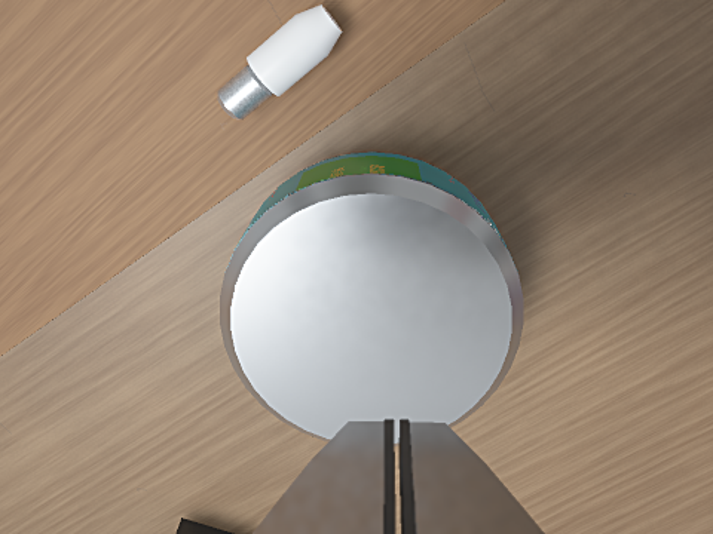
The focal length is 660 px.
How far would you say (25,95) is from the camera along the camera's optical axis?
0.195m

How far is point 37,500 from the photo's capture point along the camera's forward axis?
25.1cm

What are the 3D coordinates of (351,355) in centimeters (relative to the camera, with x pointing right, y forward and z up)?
(-0.1, 18.3, -2.5)

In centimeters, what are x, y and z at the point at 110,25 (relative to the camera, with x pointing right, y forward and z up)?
(-6.9, 18.7, 6.8)

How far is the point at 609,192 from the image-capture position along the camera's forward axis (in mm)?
199

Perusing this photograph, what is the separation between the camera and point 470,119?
0.631ft

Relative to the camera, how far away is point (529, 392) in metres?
0.227

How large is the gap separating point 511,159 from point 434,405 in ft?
0.252

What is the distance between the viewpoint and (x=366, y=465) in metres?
0.109

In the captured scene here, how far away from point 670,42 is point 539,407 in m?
0.124

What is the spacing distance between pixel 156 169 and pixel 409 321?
0.296 ft

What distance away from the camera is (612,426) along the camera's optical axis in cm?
23.1

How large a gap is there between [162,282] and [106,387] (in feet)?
0.153

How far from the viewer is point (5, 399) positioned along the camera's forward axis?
0.768 ft
